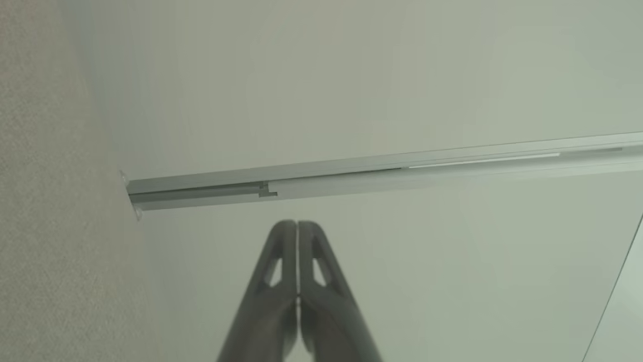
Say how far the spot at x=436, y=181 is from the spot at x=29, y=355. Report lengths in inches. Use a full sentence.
From the spot at x=436, y=181 to the spot at x=29, y=355 it is 26.0 in.
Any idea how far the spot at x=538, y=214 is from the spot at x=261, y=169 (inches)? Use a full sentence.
The spot at x=538, y=214 and the spot at x=261, y=169 are 20.9 in apart.
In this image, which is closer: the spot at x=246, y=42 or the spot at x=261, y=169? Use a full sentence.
Depth-wise, of the spot at x=246, y=42 and the spot at x=261, y=169, the nearer is the spot at x=246, y=42.
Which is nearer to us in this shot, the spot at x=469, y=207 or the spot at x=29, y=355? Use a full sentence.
Between the spot at x=469, y=207 and the spot at x=29, y=355, the one that comes first in depth is the spot at x=29, y=355.
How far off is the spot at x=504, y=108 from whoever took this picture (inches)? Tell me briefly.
The depth of the spot at x=504, y=108 is 27.2 in.
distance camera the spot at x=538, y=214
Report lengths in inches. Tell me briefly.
The spot at x=538, y=214 sits 30.9 in from the camera.
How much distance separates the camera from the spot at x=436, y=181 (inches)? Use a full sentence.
Along the camera's viewing axis, the spot at x=436, y=181 is 29.4 in out.
